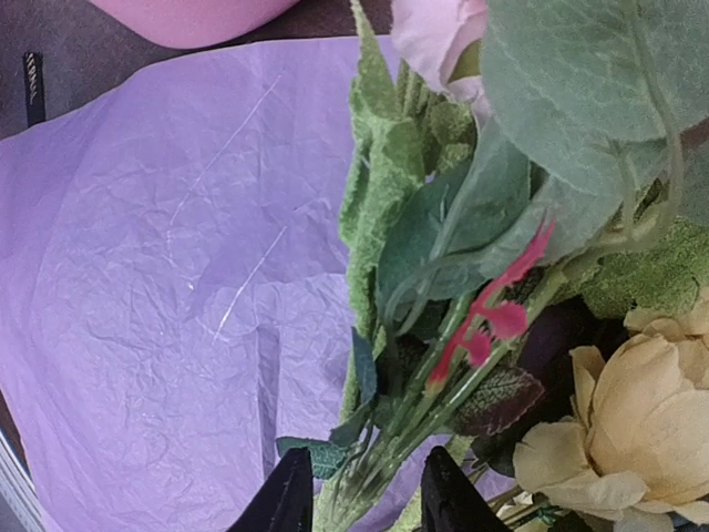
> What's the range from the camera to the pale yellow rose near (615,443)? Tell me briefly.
0.065 m, roughly.
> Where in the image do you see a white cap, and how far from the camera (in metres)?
I don't see a white cap.
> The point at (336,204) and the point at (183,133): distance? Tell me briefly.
They're about 0.080 m apart.
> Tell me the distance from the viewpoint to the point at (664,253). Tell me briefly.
I'd estimate 0.087 m.
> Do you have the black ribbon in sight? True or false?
False.
